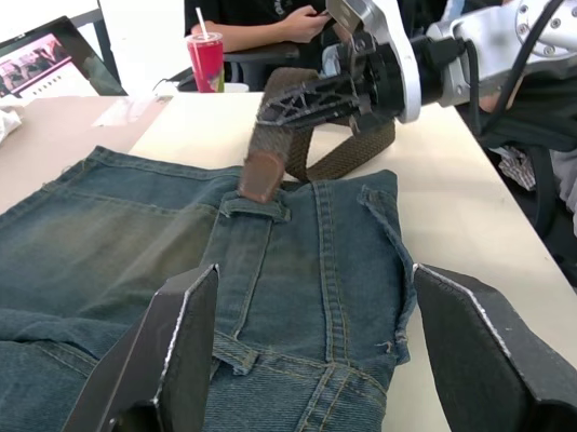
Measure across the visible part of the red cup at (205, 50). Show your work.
Physical span ≈ 8.1 cm
Edge pixels: (188, 50), (223, 50)
Apparent span = 223 − 188 = 35 px
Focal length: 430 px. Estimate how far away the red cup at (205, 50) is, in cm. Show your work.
Distance from the camera = focal length × physical span / apparent span = 430 × 8.1 / 35 = 99.5 cm
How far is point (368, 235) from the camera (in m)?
0.312
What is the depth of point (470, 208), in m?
0.369
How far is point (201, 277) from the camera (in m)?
0.086
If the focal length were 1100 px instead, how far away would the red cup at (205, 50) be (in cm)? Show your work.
Distance from the camera = focal length × physical span / apparent span = 1100 × 8.1 / 35 = 254.6 cm
